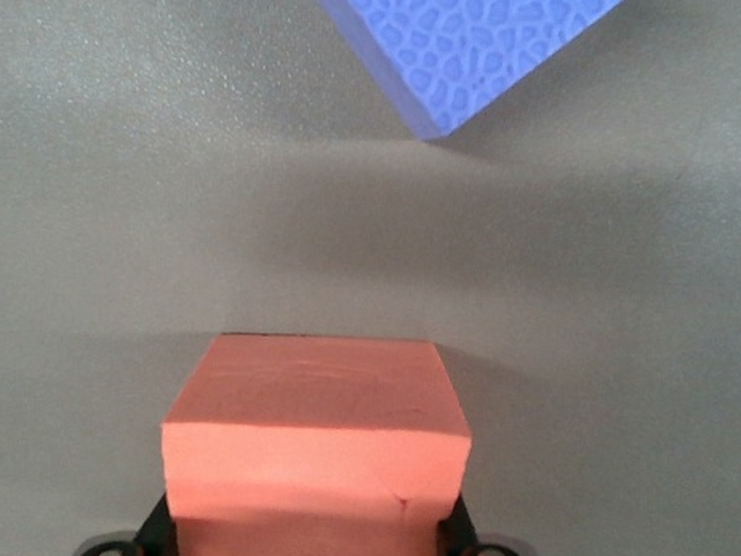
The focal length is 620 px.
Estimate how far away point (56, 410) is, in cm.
18.2
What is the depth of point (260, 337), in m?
0.174
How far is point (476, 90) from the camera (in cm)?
10.8
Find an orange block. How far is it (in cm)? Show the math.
Position in the image: (314, 451)
Endpoints: (168, 500), (453, 500)
Apparent size = 453 − 168 = 285 px
Actual size ≈ 5.9 cm
Distance = focal length × actual size / apparent size = 620 × 5.9 / 285 = 12.8 cm
